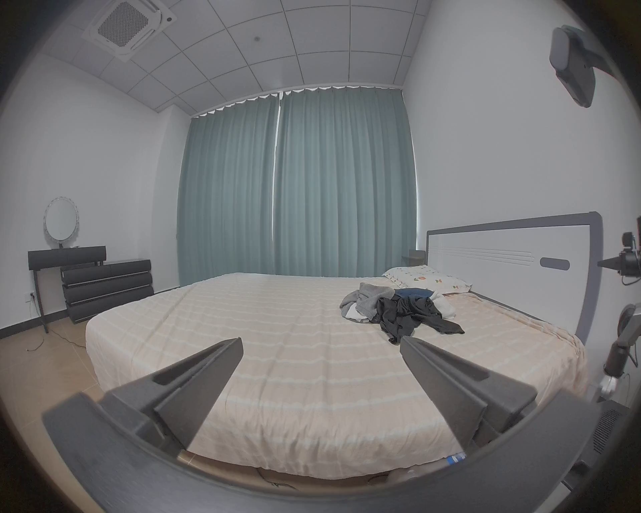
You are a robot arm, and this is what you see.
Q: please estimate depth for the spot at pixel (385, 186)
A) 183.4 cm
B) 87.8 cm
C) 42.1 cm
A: A
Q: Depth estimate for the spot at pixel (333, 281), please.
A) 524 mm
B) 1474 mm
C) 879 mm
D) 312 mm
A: B
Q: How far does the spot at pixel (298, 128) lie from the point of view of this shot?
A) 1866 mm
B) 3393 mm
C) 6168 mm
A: A
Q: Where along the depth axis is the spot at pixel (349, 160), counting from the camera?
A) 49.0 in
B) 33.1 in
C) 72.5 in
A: C
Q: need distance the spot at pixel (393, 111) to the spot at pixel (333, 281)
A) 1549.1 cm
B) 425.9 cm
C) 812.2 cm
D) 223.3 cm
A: D
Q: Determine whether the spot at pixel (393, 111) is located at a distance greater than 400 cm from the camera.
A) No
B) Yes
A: A
